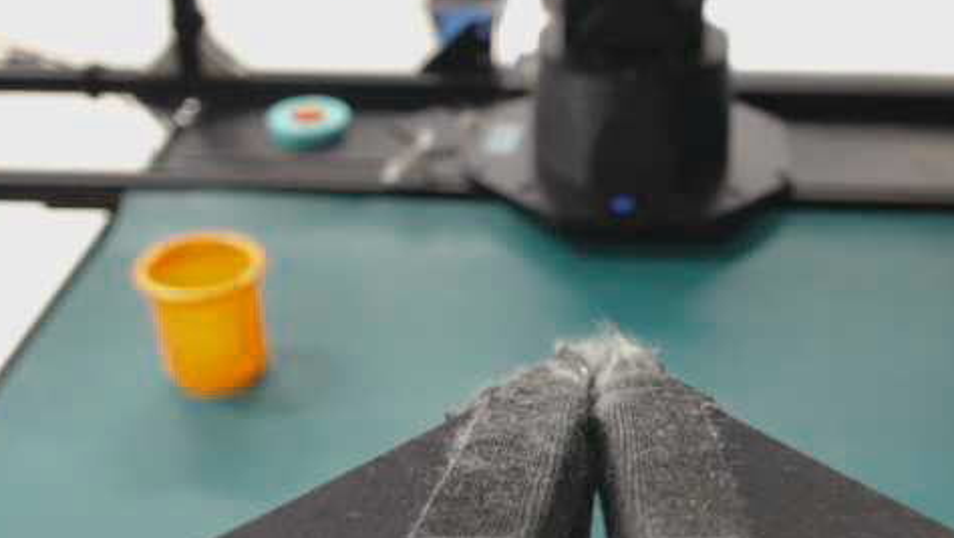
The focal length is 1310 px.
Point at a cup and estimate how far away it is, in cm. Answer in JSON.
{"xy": [204, 309], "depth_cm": 60.2}
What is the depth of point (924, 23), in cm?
111.9
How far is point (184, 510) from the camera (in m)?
0.559
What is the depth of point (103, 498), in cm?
56.4
